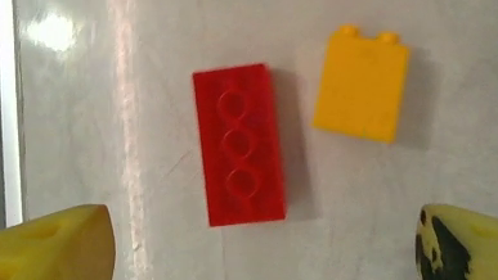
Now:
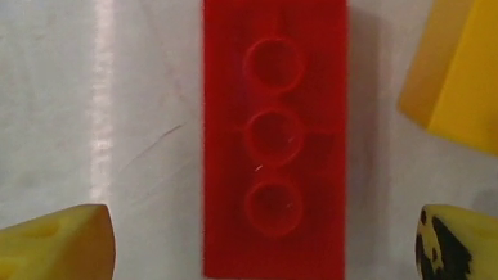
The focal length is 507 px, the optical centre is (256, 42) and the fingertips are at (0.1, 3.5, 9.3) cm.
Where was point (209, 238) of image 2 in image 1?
[210, 205]
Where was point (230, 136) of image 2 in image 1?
[215, 146]
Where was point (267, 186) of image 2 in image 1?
[238, 171]
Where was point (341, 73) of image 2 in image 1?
[268, 104]
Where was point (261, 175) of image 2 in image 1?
[234, 165]
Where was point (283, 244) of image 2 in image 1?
[251, 202]
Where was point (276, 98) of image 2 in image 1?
[236, 123]
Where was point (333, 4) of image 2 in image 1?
[259, 69]
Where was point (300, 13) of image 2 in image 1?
[242, 76]
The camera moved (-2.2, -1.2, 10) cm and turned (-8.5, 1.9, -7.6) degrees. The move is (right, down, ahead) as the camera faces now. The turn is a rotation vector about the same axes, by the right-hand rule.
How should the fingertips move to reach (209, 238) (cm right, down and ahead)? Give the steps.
Match in image 1: (210, 205)
Lens distortion: small
Without the rotation = (210, 205) rotated by (8.5, -1.9, 7.6) degrees = (179, 118)
Disparity in y = 118 - 238 = -120 px
Pixels from centre = 118 - 42 = 76 px
Depth = (focal length · move down - pixels from centre · move ahead) / disparity = (507 · (-1.2) - 76 · 10) / (-120) = (-608.4 - 760) / (-120) = -1368.4 / (-120) = 11.4 cm
Right of the camera = (x - centre x) · depth / focal length = (209 - 256) · 11.4 / 507 = -1.1 cm
Down from the camera = (y - centre y) · depth / focal length = (238 - 42) · 11.4 / 507 = 4.4 cm
From the fingertips = (right, down, depth) - fingertips = (-1.1, 4.4, 11.4) - (0.1, 3.5, 9.3) = (-1.2, 0.9, 2.1) cm
Would closing now pinch that exact spot? maybe
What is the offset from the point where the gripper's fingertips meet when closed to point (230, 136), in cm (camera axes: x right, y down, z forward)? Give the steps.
Match in image 1: (215, 146)
Lens distortion: small
Without the rotation = (215, 146) rotated by (8.5, -1.9, 7.6) degrees = (191, 63)
Disparity in y = 63 - 136 = -73 px
Pixels from centre = 63 - 42 = 21 px
Depth = (focal length · move down - pixels from centre · move ahead) / disparity = (507 · (-1.2) - 21 · 10) / (-73) = (-608.4 - 210) / (-73) = -818.4 / (-73) = 11.2 cm
Right of the camera = (x - centre x) · depth / focal length = (230 - 256) · 11.2 / 507 = -0.6 cm
Down from the camera = (y - centre y) · depth / focal length = (136 - 42) · 11.2 / 507 = 2.1 cm
From the fingertips = (right, down, depth) - fingertips = (-0.6, 2.1, 11.2) - (0.1, 3.5, 9.3) = (-0.7, -1.4, 1.9) cm
Would closing now pinch that exact spot? no
